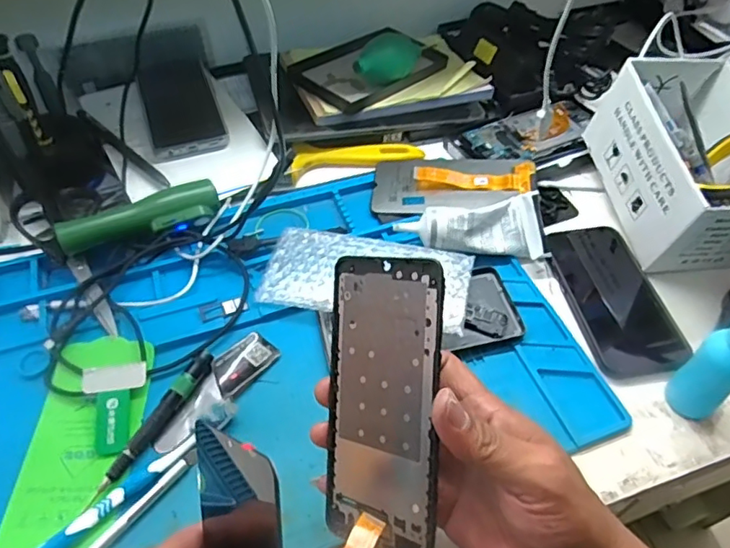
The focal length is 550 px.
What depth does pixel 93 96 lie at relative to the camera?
61.0 cm

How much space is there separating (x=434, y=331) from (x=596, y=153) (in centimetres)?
38.2

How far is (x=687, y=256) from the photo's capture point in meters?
0.477

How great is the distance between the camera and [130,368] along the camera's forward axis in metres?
0.416

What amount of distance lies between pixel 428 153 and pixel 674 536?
916mm

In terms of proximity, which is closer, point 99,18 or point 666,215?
point 666,215

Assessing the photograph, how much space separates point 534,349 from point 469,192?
0.172 metres

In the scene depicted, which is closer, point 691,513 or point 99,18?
point 99,18

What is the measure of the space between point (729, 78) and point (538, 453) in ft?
1.446

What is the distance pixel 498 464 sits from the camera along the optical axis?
26.9 centimetres

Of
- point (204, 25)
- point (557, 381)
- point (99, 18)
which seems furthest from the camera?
point (204, 25)

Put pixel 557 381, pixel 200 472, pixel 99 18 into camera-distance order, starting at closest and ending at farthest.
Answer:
pixel 200 472 → pixel 557 381 → pixel 99 18

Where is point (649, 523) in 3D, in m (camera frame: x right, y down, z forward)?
(0.546, 0.478, 1.055)

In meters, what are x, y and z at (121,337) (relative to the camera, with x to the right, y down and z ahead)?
(-0.195, 0.051, 0.441)

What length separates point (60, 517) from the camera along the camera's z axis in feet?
1.185

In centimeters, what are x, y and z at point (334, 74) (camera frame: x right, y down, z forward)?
(-3.5, -22.5, 62.1)

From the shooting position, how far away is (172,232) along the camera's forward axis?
506mm

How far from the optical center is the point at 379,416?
0.299m

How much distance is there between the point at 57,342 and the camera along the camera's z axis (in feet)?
1.414

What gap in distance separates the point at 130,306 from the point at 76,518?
0.167m

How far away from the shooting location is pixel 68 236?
460 millimetres

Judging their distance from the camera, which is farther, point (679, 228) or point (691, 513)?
point (691, 513)

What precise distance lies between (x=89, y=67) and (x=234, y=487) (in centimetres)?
49.8
